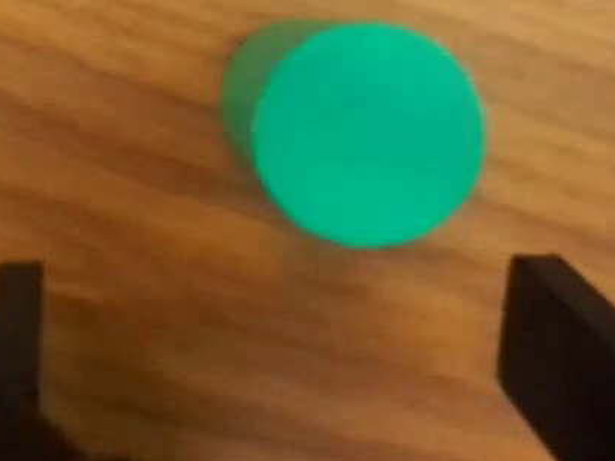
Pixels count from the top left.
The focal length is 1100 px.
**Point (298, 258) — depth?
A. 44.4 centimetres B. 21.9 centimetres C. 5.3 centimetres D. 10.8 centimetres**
B

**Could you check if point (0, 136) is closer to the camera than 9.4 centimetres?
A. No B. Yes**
A

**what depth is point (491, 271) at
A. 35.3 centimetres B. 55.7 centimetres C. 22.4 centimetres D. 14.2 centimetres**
C

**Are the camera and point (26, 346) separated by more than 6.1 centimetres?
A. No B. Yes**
B

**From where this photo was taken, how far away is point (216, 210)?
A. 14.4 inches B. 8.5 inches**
B

